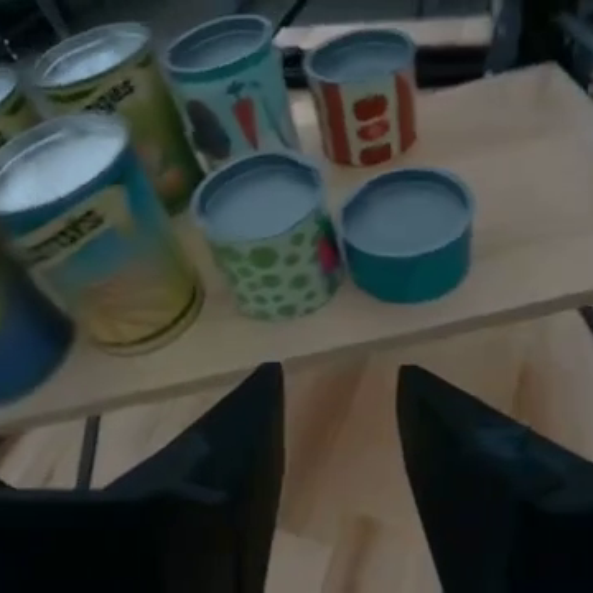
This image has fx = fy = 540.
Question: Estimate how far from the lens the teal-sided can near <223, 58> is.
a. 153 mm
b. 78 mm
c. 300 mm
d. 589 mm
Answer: c.

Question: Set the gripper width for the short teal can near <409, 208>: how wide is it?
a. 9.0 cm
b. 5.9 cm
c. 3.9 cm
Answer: b.

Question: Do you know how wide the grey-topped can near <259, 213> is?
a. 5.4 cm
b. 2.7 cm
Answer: a.

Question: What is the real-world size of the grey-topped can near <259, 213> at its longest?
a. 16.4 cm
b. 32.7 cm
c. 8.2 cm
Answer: c.

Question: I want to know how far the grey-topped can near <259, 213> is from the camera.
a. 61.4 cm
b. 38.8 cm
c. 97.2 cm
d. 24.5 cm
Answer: d.

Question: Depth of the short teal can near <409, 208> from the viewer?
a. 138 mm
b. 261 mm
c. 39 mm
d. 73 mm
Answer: b.

